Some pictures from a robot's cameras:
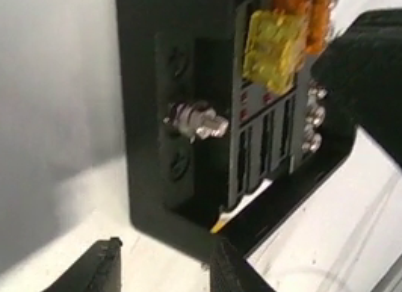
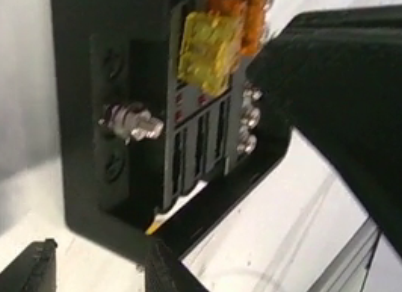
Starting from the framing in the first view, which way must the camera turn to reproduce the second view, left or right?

Right.

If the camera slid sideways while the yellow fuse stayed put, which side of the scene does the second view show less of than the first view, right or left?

Left.

